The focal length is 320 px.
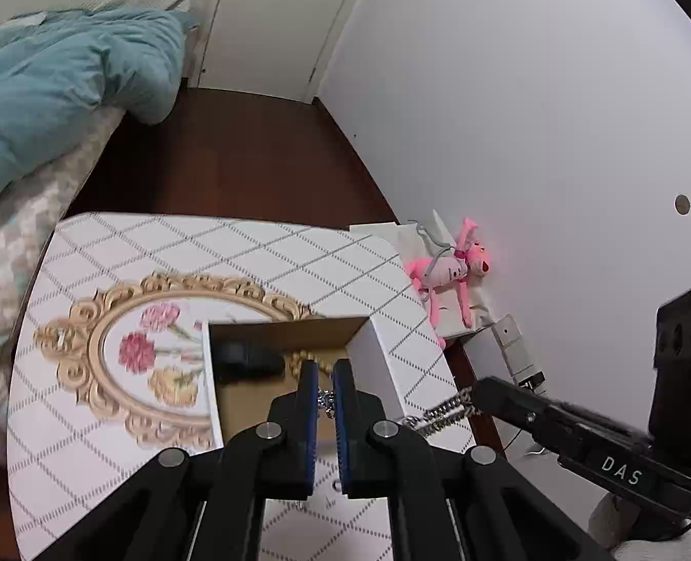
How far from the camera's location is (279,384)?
319mm

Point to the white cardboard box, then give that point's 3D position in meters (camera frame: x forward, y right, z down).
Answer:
(382,372), at (0.313, 0.039, 0.095)

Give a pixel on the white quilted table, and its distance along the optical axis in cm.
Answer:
[114,450], 20.0 cm

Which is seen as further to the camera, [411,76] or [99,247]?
[411,76]

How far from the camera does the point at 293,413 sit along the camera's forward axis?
96mm

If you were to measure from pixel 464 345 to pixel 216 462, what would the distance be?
102.9cm

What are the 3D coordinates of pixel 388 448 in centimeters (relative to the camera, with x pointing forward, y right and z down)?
(8.0, 1.3, 4.7)

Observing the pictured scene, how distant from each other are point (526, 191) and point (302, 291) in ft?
2.403

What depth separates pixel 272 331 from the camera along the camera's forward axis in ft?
0.977

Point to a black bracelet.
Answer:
(244,357)

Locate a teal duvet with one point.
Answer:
(22, 91)

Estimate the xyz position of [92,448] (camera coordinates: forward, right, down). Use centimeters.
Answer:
(18.9, -23.2, 15.7)

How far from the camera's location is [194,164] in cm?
116.0

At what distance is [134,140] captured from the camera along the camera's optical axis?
1110 millimetres

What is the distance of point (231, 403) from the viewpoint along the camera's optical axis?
283 mm

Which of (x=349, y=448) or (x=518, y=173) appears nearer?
(x=349, y=448)

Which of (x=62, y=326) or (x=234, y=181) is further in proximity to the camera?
(x=234, y=181)

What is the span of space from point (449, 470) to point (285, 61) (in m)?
2.319

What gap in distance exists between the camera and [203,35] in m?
1.379

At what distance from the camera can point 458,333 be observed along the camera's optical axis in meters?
0.866

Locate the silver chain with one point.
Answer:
(438, 411)

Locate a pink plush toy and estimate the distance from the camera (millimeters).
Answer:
(452,270), 897 millimeters

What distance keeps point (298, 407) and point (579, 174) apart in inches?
34.36
